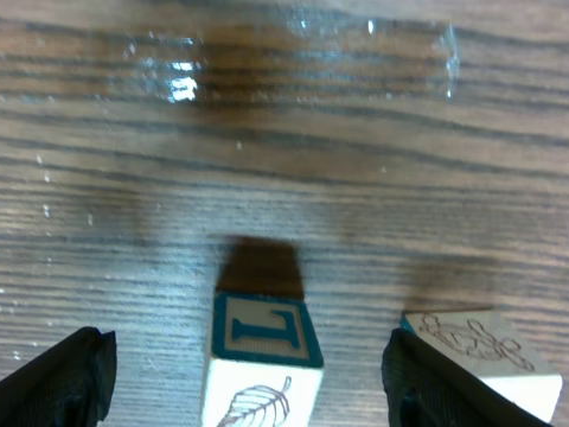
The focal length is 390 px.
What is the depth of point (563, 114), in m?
0.102
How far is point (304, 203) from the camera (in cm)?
11.2
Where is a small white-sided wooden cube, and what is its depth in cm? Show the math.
Pixel: (264, 362)
Edge pixels: (206, 358), (322, 369)
Size in pixels = sqrt((322 - 206)^2 + (369 - 358)^2) = 117 px
Physical size: about 3.0 cm
Depth = focal length * physical size / size in pixels = 390 * 3.0 / 117 = 10.0 cm
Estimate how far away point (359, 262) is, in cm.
11.9
